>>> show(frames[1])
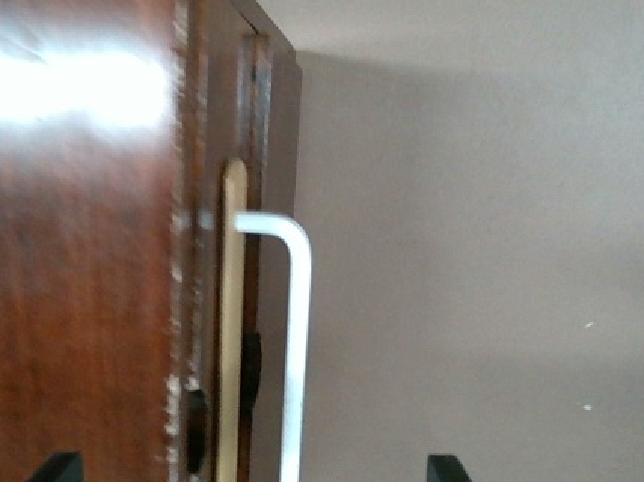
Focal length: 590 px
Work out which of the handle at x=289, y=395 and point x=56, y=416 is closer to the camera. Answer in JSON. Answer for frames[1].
{"value": "point x=56, y=416"}
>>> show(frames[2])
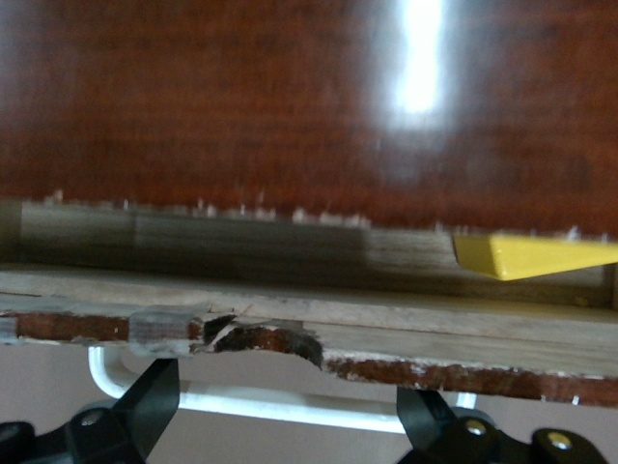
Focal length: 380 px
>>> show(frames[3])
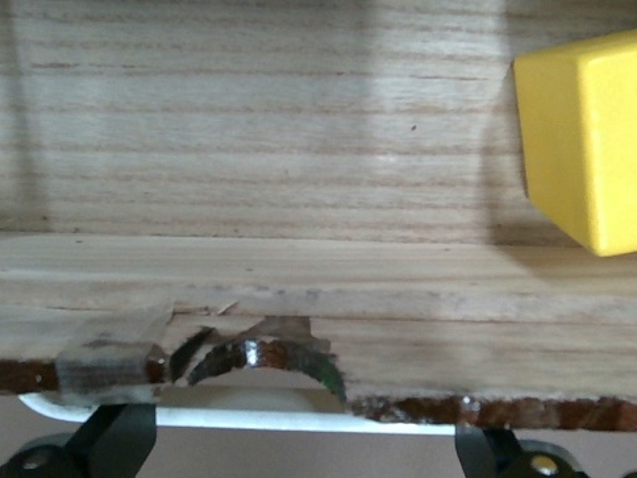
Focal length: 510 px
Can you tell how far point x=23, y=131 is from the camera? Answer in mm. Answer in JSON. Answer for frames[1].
{"value_mm": 181}
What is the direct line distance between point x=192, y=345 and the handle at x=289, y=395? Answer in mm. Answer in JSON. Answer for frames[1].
{"value_mm": 58}
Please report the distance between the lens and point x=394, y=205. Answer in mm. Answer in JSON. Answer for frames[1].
{"value_mm": 380}
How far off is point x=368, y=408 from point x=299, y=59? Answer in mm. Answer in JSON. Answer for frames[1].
{"value_mm": 236}
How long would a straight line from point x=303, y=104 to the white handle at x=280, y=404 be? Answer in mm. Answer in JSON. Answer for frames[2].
{"value_mm": 149}
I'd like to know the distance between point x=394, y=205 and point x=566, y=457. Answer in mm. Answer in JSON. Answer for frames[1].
{"value_mm": 202}
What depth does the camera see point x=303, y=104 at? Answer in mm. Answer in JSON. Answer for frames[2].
{"value_mm": 101}
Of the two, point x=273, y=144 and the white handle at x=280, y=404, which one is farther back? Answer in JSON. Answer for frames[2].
{"value": "white handle at x=280, y=404"}
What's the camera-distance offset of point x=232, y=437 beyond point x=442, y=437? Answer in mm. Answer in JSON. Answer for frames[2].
{"value_mm": 210}
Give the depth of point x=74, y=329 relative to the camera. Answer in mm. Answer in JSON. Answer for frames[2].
{"value_mm": 107}
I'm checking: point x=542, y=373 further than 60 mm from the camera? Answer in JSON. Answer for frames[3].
{"value": true}
